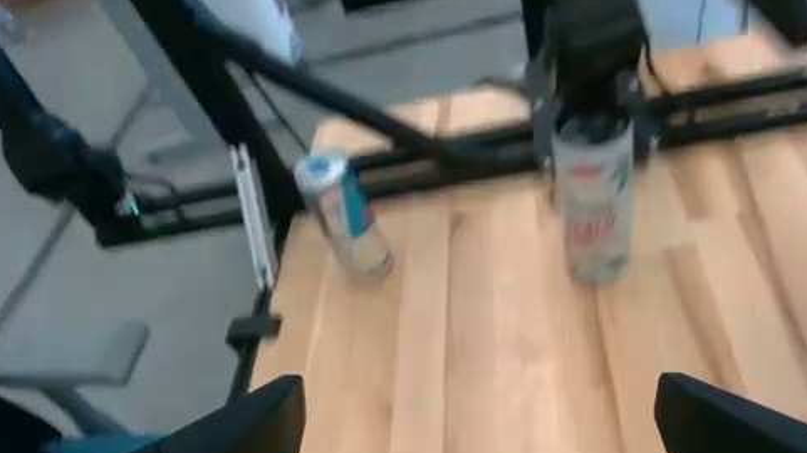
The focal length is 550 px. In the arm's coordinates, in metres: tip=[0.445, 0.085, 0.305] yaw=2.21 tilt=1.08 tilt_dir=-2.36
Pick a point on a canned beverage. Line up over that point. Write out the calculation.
Canned beverage: at (326, 178)
Spot straight below the gripper: below the picture
Error right in the picture ≈ -0.150 m
Error up in the picture ≈ 0.323 m
Picture right, in the arm's axes = (cos(yaw), sin(yaw)) = (cos(2.21), sin(2.21)) = (-0.597, 0.803)
Picture up, in the arm's axes = (-sin(yaw), cos(yaw)) = (-0.803, -0.597)
Move = error right × picture right + error up × picture up = -0.150 × (-0.597, 0.803) + 0.323 × (-0.803, -0.597) = (-0.170, -0.313) m
New position = tip + move = (0.445, 0.085) + (-0.170, -0.313) = (0.275, -0.228) m
Distance to move = √((-0.170)² + (-0.313)²) = 0.356 m
Already lined up (within 0.02 m)? 0.356 ≥ 0.02, so no
